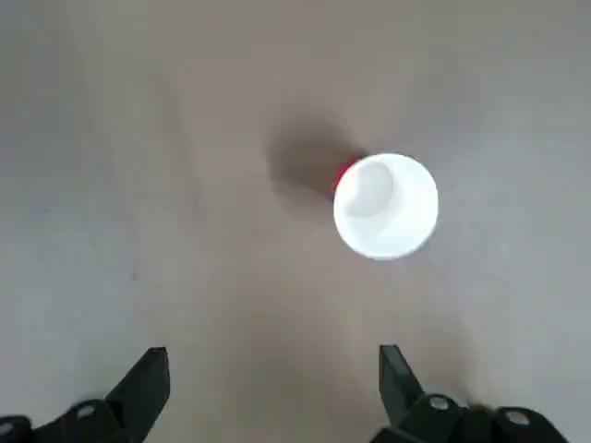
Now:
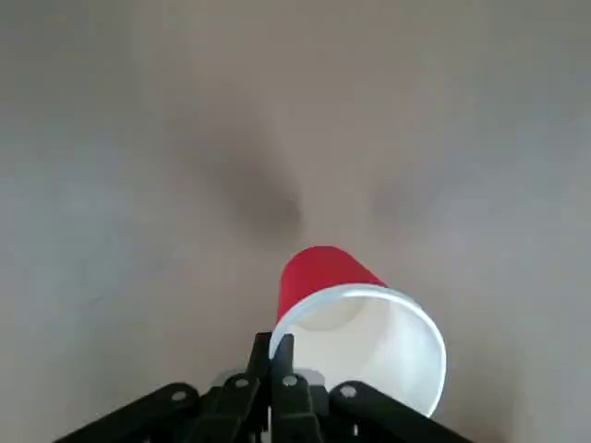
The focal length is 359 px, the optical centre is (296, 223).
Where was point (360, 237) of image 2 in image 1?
[284, 242]
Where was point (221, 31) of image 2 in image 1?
[134, 82]
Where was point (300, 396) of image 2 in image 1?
on the gripper
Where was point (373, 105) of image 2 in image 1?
[272, 126]
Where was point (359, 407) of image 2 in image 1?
on the gripper
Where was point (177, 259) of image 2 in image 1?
[124, 285]
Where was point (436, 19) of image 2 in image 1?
[309, 51]
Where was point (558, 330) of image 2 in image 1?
[477, 304]
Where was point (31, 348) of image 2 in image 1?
out of view
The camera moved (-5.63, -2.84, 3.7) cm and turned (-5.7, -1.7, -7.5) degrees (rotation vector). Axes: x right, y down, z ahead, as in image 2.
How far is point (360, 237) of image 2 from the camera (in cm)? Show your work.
In image 1: (284, 242)
Lens distortion: small
With the camera's turn undone = (284, 242) rotated by (5.7, 1.7, 7.5) degrees = (295, 205)
Shift in x = 295 - 360 = -65 px
Pixels from centre = 295 - 296 = -1 px
Depth = (focal length * move right - pixels from centre * move ahead) / shift = (359 * (-5.63) - (-1) * 3.7) / (-65) = (-2021.17 - (-3.7)) / (-65) = -2017.47 / (-65) = 31.0 cm
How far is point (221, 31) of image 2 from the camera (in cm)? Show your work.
In image 1: (134, 82)
Lens distortion: small
With the camera's turn undone = (134, 82) rotated by (5.7, 1.7, 7.5) degrees = (162, 21)
Shift in x = 162 - 221 = -59 px
Pixels from centre = 162 - 296 = -134 px
Depth = (focal length * move right - pixels from centre * move ahead) / shift = (359 * (-5.63) - (-134) * 3.7) / (-59) = (-2021.17 - (-495.8)) / (-59) = -1525.37 / (-59) = 25.9 cm
